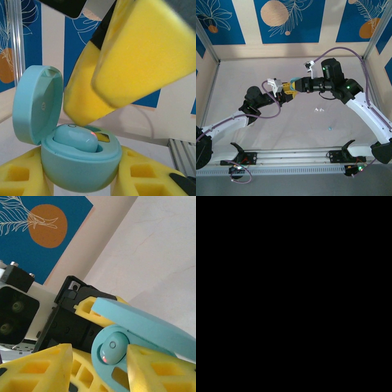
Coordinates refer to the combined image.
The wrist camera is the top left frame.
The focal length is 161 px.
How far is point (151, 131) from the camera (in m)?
0.69
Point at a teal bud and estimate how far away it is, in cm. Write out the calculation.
Location: (74, 138)
Opposite edges: (55, 130), (98, 144)
Span in pixels = sqrt((98 - 55)**2 + (144 - 130)**2) = 45 px
True span ~ 2.2 cm
Depth = focal length * true span / span in pixels = 161 * 2.2 / 45 = 7.9 cm
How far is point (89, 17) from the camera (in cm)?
63.3
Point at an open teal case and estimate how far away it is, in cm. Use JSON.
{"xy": [79, 169], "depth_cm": 6.4}
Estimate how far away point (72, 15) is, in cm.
12.8
